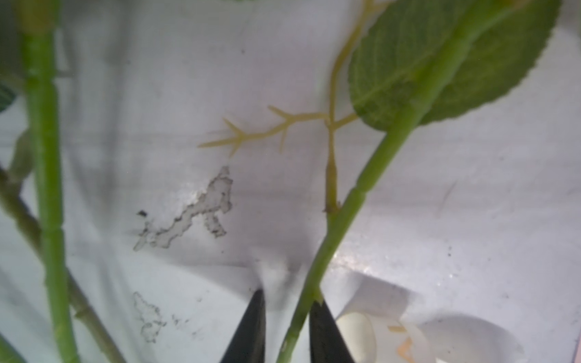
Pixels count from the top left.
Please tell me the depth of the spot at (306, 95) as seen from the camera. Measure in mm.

67 mm

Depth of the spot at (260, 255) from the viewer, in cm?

8.9 cm

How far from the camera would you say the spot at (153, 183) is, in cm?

7.7 cm

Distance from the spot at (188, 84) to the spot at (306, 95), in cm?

3.4 cm

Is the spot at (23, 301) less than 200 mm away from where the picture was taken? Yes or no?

Yes

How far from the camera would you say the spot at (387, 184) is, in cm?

7.8 cm

